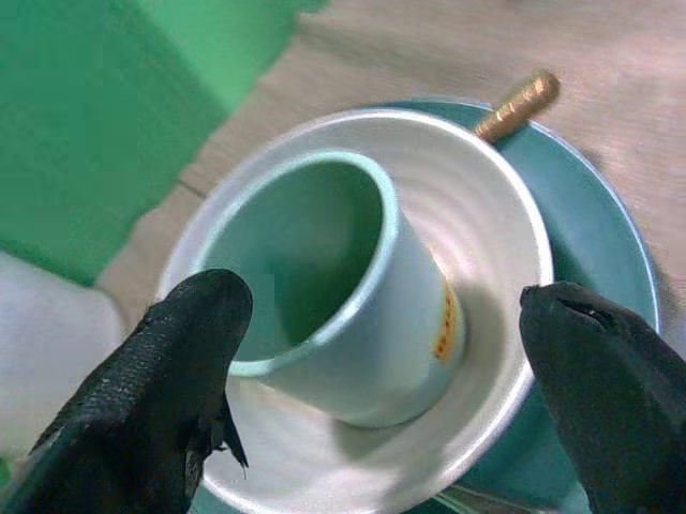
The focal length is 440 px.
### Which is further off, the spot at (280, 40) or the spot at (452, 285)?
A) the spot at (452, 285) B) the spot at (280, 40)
B

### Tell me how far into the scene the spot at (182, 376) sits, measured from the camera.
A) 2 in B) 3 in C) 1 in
B

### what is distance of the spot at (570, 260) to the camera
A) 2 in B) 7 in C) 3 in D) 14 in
B

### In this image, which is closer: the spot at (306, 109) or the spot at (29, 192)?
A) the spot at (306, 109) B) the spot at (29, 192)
B

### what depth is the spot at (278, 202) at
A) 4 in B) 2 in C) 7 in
C

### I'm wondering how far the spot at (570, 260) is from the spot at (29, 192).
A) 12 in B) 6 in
A

